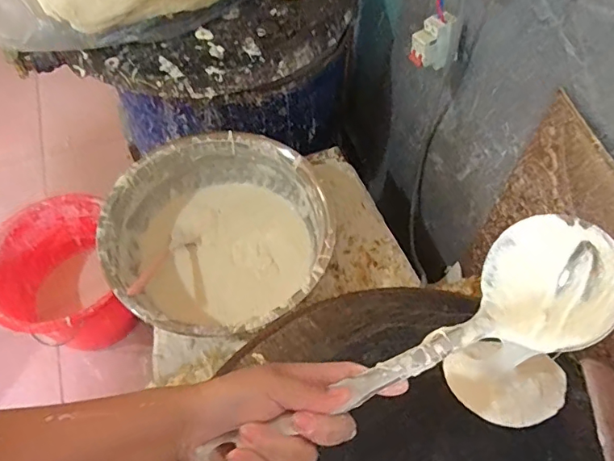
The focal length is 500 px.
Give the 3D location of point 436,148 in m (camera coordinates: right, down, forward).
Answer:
(0.262, -0.164, 0.994)

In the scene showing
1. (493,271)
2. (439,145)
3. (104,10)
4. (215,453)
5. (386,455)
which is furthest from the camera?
(439,145)

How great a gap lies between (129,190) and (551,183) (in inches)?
26.84

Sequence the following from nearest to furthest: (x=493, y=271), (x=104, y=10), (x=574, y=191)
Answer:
(x=493, y=271), (x=574, y=191), (x=104, y=10)

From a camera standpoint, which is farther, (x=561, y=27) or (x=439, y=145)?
(x=439, y=145)

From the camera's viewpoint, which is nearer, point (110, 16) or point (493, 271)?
point (493, 271)

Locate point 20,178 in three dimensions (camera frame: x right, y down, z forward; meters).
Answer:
(-1.108, -0.201, 1.945)

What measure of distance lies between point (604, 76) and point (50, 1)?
2.856ft

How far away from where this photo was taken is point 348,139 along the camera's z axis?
5.015 feet

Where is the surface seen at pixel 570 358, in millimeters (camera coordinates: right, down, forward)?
(295, 142, 555)

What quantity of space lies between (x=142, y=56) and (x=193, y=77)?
106mm

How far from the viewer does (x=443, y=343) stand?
1.335ft

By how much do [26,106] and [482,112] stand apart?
1.708 m

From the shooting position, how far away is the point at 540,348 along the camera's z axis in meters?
0.402

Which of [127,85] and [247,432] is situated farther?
[127,85]

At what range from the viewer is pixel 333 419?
364 millimetres

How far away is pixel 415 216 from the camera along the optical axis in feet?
3.841

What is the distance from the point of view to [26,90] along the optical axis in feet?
6.000

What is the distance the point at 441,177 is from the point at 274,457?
0.776 meters

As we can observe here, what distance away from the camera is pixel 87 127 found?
73.72 inches

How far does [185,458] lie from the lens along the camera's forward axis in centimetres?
36.0

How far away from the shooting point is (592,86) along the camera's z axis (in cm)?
57.8

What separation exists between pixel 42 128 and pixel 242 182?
49.46 inches
